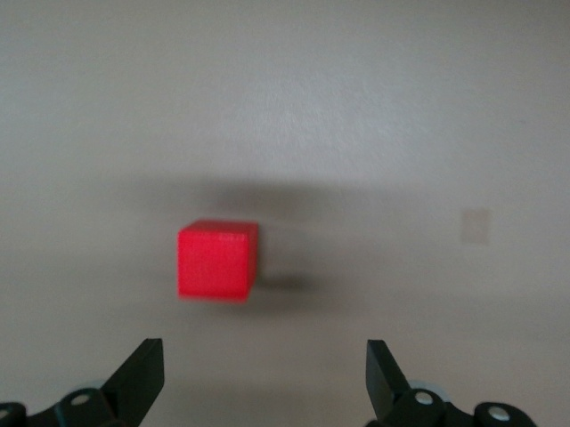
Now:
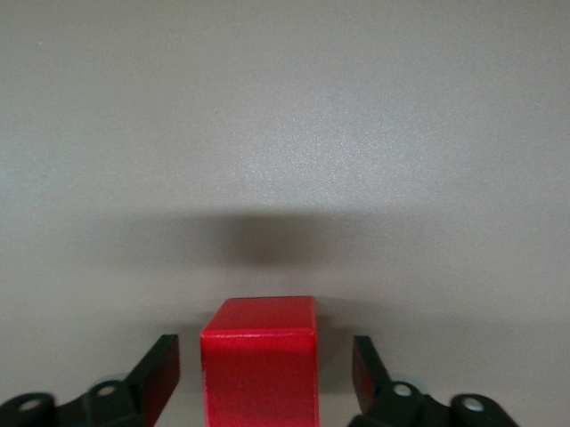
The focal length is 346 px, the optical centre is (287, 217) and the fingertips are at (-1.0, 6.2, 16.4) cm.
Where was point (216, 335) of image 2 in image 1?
[187, 234]
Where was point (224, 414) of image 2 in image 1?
[189, 283]
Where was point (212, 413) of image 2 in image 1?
[181, 283]
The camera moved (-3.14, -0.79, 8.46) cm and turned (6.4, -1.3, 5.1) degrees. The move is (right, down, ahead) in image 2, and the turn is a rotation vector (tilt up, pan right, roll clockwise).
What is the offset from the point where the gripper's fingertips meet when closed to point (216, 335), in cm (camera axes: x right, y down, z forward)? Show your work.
In image 1: (187, 234)
Lens distortion: small
Without the rotation = (187, 234) rotated by (-6.4, 1.3, -5.1) degrees = (198, 281)
Parallax in y = 281 - 335 = -54 px
Pixels from centre = 281 - 217 = 64 px
Depth = (focal length * move down - pixels from centre * move ahead) / parallax = (346 * (-0.79) - 64 * 8.46) / (-54) = (-273.34 - 541.44) / (-54) = -814.78 / (-54) = 15.1 cm
Right of the camera = (x - centre x) * depth / focal length = (216 - 287) * 15.1 / 346 = -3.1 cm
Down from the camera = (y - centre y) * depth / focal length = (335 - 217) * 15.1 / 346 = 5.1 cm
Offset = (right, down, depth) - fingertips = (-3.1, 5.1, 15.1) - (-1.0, 6.2, 16.4) = (-2.1, -1.1, -1.3) cm
Is that point where the fingertips would close? maybe
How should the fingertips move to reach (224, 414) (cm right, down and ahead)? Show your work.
In image 1: (189, 283)
Lens distortion: small
Without the rotation = (189, 283) rotated by (-6.4, 1.3, -5.1) degrees = (203, 332)
Parallax in y = 332 - 414 = -82 px
Pixels from centre = 332 - 217 = 115 px
Depth = (focal length * move down - pixels from centre * move ahead) / parallax = (346 * (-0.79) - 115 * 8.46) / (-82) = (-273.34 - 972.9) / (-82) = -1246.24 / (-82) = 15.2 cm
Right of the camera = (x - centre x) * depth / focal length = (224 - 287) * 15.2 / 346 = -2.8 cm
Down from the camera = (y - centre y) * depth / focal length = (414 - 217) * 15.2 / 346 = 8.7 cm
Offset = (right, down, depth) - fingertips = (-2.8, 8.7, 15.2) - (-1.0, 6.2, 16.4) = (-1.8, 2.5, -1.2) cm
Is that point where the fingertips would close? no
